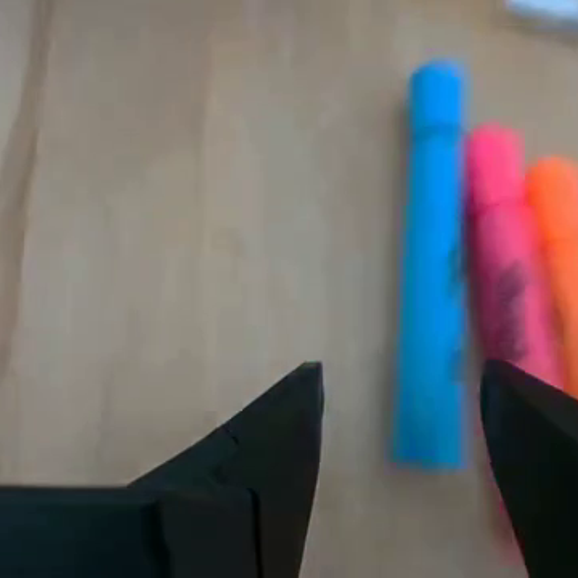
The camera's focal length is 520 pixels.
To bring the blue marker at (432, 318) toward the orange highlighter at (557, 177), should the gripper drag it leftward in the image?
no
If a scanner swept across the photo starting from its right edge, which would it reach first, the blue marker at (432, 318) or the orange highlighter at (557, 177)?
the orange highlighter
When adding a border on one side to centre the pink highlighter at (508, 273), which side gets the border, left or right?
right
